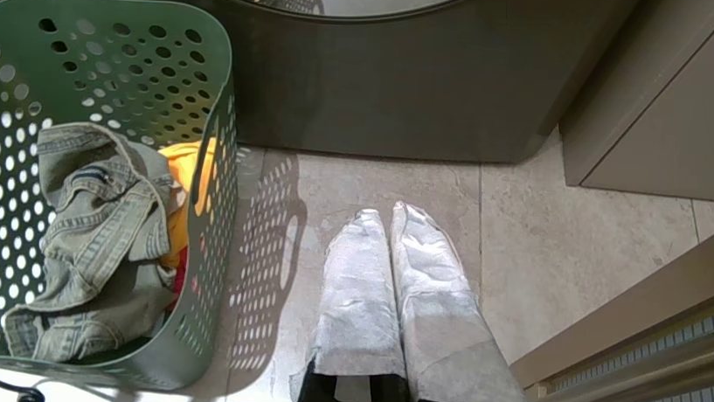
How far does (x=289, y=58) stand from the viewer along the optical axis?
0.675 meters

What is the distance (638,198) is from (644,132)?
18.1 centimetres

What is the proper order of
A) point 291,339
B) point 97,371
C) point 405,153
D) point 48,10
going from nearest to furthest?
point 97,371
point 48,10
point 291,339
point 405,153

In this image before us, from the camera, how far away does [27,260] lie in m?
0.664

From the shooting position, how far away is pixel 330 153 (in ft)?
2.909

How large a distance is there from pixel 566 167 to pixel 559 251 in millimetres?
143

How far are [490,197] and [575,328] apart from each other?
0.336m

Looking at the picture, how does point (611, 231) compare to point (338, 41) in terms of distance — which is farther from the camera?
point (611, 231)

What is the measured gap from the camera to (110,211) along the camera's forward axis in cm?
64.0

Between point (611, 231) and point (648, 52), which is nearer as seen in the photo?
point (648, 52)

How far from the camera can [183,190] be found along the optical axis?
67.2cm

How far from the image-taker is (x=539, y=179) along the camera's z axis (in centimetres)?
89.2

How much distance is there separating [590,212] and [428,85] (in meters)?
0.356

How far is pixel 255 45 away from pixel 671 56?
0.463 meters

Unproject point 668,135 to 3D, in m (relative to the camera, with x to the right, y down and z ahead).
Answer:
(0.409, -0.084, 0.749)

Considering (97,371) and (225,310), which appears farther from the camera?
(225,310)

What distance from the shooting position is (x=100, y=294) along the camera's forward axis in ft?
2.121

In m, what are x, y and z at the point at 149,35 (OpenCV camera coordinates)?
(-0.230, -0.182, 0.623)

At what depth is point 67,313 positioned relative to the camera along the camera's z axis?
2.082 ft

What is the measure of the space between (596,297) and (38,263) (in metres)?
0.762

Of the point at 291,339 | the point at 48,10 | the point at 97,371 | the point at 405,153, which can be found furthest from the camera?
the point at 405,153

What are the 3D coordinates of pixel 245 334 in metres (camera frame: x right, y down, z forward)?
(-0.153, 0.181, 0.743)

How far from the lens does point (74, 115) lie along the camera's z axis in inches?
28.22
